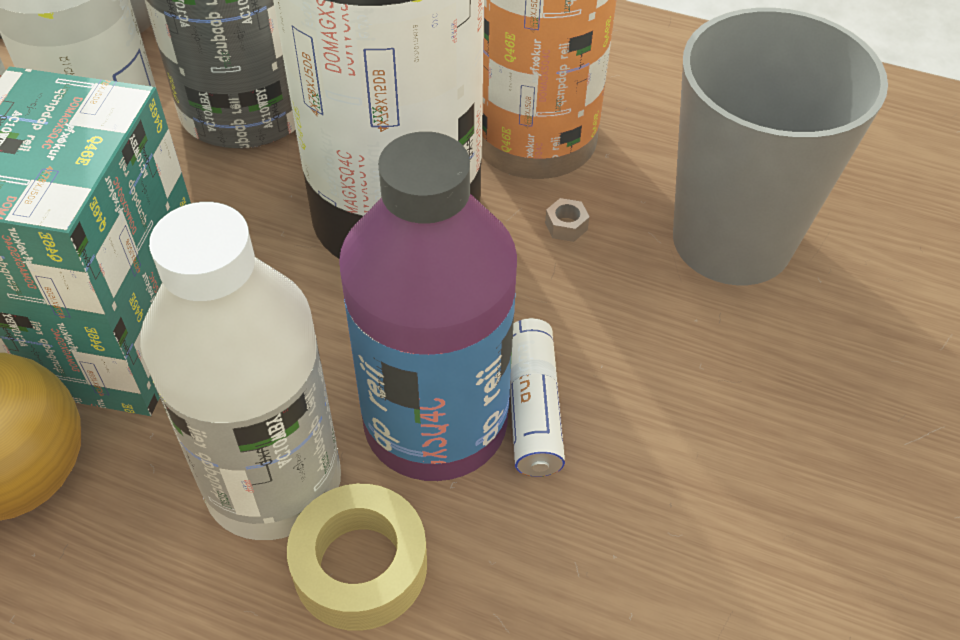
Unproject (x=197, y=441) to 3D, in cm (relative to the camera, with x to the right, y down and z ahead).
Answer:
(-10.0, 4.3, 36.3)

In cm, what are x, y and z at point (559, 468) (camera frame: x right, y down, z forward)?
(3.4, 6.3, 43.3)

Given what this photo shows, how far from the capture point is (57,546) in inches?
16.42

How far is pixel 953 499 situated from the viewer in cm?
43.4

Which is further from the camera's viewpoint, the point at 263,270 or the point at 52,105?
the point at 52,105

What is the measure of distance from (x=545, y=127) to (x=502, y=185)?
4.2cm

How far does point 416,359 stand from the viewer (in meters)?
0.367

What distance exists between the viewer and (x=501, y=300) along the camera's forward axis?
0.362 m

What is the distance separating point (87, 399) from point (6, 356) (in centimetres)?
5.2

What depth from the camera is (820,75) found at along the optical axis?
47.2cm

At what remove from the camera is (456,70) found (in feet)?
1.400

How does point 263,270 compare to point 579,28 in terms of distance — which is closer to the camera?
point 263,270

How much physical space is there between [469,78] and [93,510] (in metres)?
0.241

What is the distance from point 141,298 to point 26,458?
0.256 ft

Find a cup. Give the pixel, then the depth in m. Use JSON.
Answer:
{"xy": [754, 168], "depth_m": 0.432}

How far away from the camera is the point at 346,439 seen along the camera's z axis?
44.9 centimetres

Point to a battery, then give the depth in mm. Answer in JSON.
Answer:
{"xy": [535, 400], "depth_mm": 438}

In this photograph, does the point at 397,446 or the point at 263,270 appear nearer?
the point at 263,270

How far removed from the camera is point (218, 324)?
32.6 centimetres
